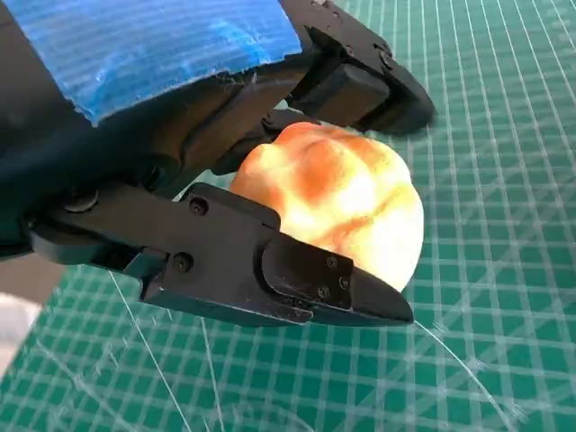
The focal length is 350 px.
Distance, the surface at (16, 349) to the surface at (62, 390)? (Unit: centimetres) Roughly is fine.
4 centimetres.
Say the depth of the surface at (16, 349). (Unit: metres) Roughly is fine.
0.16 metres.
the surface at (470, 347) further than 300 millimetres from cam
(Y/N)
N.
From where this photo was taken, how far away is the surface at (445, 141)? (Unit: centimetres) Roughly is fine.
17 centimetres.
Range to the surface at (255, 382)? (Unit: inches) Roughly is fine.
5 inches.
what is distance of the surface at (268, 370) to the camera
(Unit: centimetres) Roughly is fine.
13 centimetres.
